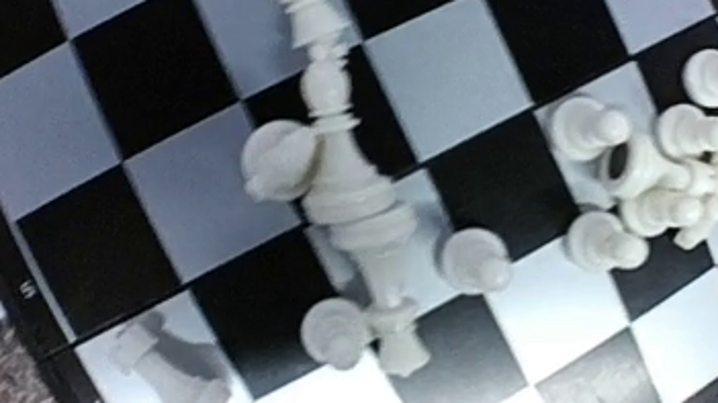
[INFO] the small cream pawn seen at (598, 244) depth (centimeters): 16.6
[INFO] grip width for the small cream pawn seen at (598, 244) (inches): 0.6
